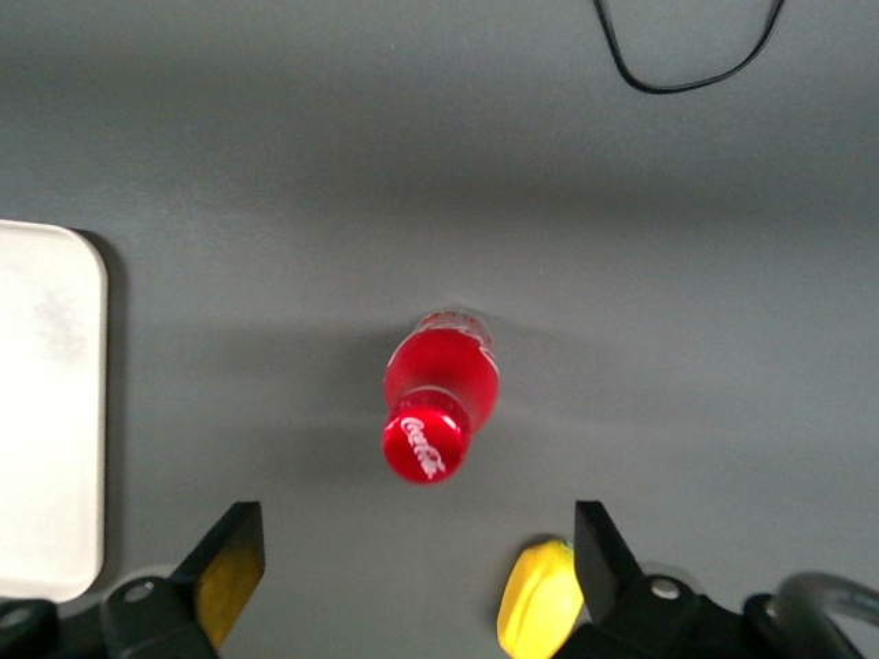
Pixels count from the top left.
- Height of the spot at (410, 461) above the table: 7.3 inches
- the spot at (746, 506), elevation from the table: 0.0 inches
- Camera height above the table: 13.4 inches
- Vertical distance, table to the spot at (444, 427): 7.3 inches
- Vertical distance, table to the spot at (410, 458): 7.3 inches
